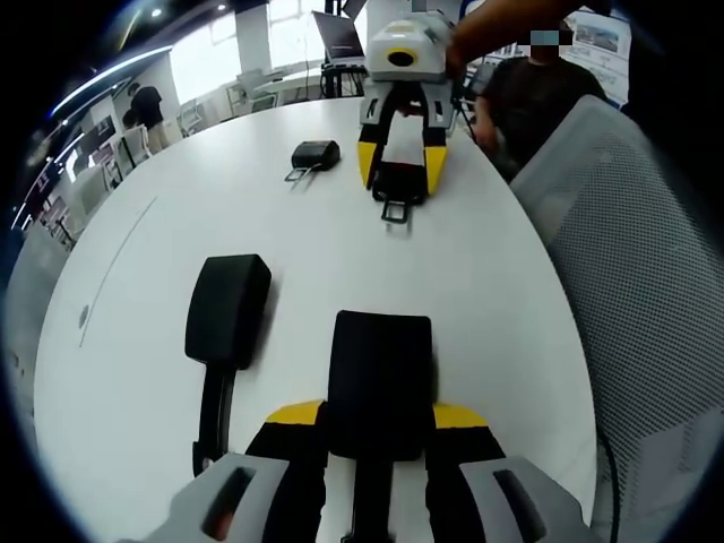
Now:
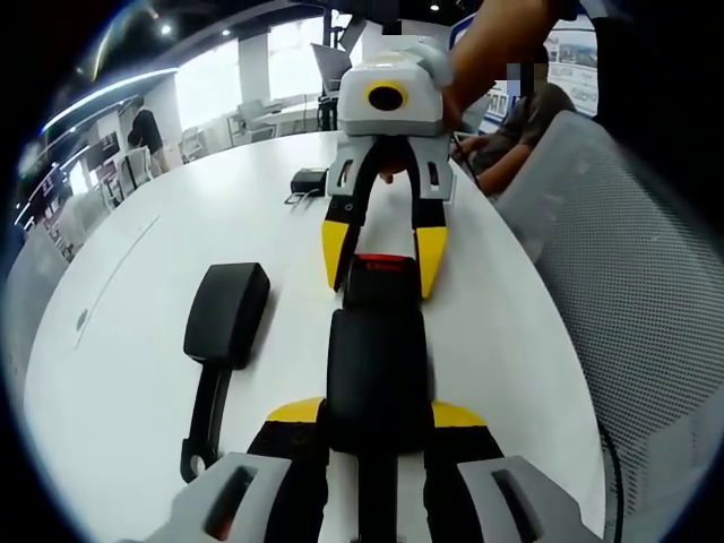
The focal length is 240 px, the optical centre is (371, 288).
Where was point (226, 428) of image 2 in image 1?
[234, 431]
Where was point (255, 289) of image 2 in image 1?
[254, 283]
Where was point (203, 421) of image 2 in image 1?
[211, 424]
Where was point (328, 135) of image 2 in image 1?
[332, 102]
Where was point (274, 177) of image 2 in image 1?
[275, 149]
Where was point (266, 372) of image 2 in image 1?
[270, 373]
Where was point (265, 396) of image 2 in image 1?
[271, 396]
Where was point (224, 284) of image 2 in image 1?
[222, 279]
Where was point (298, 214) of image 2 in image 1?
[299, 192]
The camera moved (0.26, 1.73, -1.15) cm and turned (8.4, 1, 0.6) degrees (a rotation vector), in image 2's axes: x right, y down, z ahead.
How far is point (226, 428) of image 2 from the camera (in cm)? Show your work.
Match in image 1: (234, 431)
Lens distortion: too large to triangulate
Estimated depth ~ 10.5 cm
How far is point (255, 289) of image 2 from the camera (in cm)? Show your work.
Match in image 1: (254, 283)
Lens distortion: too large to triangulate
Estimated depth ~ 14.8 cm
